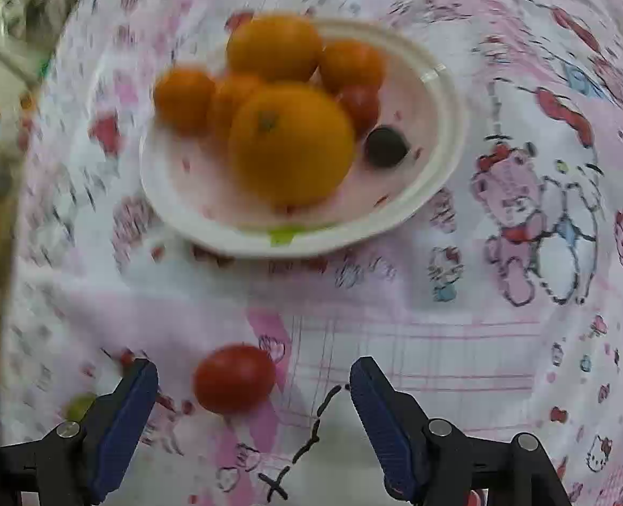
point (486, 82) observed depth (centimeters)	17.0
point (430, 79) camera distance (centimeters)	17.3
point (307, 205) depth value (centimeters)	17.3
sensor-to-point (186, 146) distance (centimeters)	20.1
point (463, 263) z distance from camera (centimeters)	14.0
depth of point (228, 474) (centimeters)	12.4
point (307, 205) / point (430, 79) distance (centimeters)	11.2
